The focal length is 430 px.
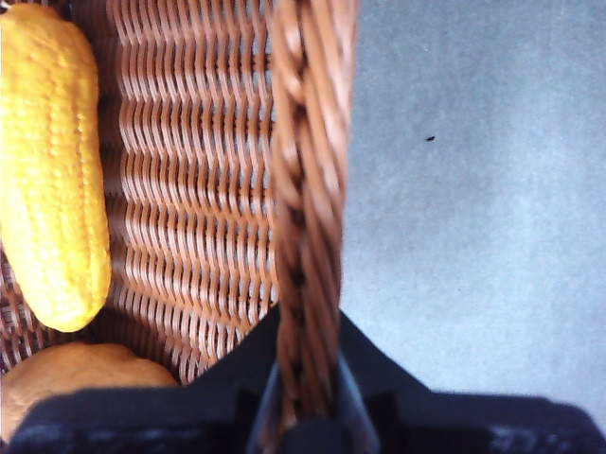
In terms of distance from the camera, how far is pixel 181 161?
0.614ft

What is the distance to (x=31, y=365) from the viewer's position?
20.8cm

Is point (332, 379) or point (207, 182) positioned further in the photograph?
point (207, 182)

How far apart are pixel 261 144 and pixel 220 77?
3.3 centimetres

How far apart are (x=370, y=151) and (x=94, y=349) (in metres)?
0.192

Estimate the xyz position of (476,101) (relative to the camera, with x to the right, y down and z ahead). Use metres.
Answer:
(0.098, -0.073, 0.252)

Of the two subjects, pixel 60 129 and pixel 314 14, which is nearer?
pixel 314 14

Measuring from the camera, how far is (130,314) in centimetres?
21.8

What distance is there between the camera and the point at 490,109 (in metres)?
0.251

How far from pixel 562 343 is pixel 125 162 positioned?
0.275 m

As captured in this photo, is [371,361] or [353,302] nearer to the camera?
[371,361]

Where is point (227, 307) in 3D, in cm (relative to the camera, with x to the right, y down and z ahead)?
(-3.6, 3.6, 18.6)

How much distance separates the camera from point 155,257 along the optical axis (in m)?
0.203

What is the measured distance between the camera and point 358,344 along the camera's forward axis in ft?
0.322

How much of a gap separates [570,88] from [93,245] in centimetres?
26.5

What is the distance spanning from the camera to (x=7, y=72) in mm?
175

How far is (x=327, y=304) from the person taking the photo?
0.297 ft
